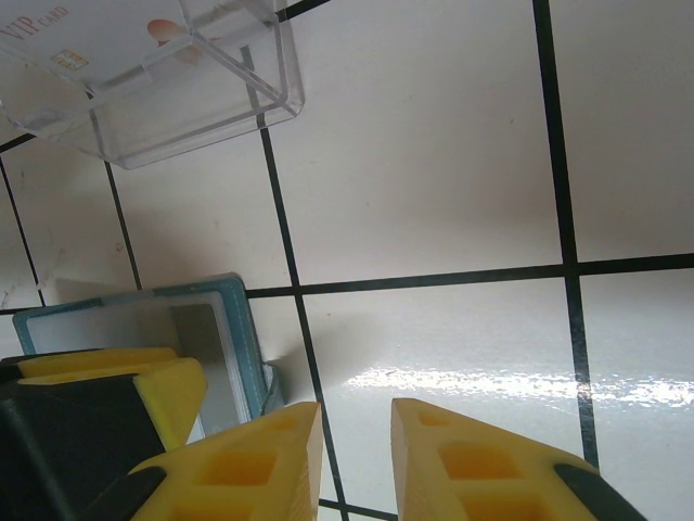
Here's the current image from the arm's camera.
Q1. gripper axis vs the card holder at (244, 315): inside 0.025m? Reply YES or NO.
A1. NO.

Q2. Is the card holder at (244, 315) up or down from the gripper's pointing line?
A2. Down.

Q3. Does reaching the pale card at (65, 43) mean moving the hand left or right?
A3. Left.

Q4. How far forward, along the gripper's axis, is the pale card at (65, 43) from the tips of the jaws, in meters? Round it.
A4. Approximately 0.10m.

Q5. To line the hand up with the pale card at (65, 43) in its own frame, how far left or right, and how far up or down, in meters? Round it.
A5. 0.10m to the left, 0.08m up.

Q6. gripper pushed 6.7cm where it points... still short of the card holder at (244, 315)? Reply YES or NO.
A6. YES.

